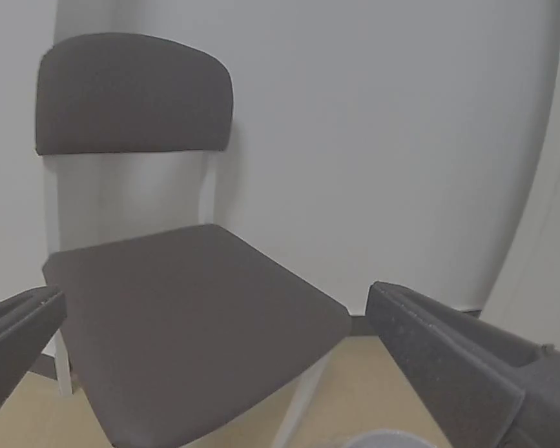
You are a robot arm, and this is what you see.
I'm trying to tell which is farther from the camera, point [145, 68] or point [306, 175].
A) point [145, 68]
B) point [306, 175]
B) point [306, 175]
depth of point [519, 96]
A) 0.855 m
B) 0.441 m
A) 0.855 m
how far past point [48, 144] is point [179, 31], depth-wise
A) 0.138 m
B) 0.080 m
C) 0.046 m
D) 0.239 m
D) 0.239 m
Tell me the distance from the camera to point [301, 109].
A) 0.782 m
B) 1.627 m
A) 0.782 m
